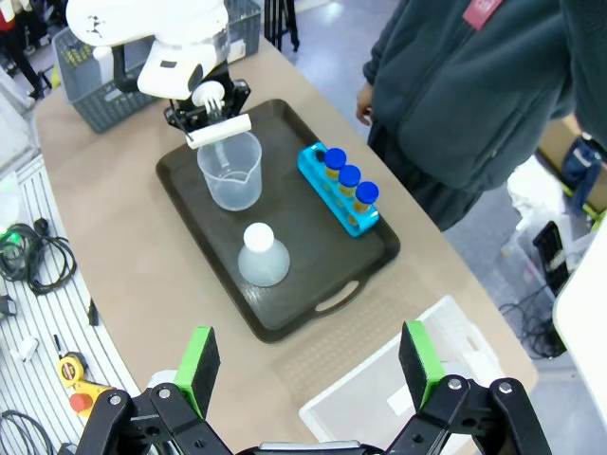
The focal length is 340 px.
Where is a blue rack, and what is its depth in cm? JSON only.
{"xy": [322, 180], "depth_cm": 56.8}
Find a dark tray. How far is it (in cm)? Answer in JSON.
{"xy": [284, 312], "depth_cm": 54.4}
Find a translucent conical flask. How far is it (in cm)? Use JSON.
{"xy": [264, 255], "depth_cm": 46.2}
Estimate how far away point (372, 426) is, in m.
0.493
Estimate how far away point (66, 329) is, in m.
0.622
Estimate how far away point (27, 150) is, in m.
1.366
